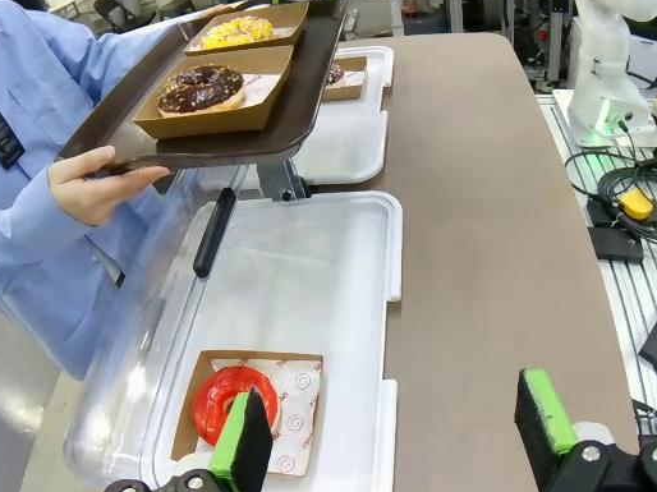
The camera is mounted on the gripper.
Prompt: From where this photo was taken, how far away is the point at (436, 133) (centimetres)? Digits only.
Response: 78.9

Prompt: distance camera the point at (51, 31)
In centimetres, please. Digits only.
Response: 55.7

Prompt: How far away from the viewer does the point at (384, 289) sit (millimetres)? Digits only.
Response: 538

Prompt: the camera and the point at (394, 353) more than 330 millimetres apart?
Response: yes

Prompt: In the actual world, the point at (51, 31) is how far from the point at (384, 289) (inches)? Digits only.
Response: 24.0

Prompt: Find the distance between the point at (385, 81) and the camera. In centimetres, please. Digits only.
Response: 92.1

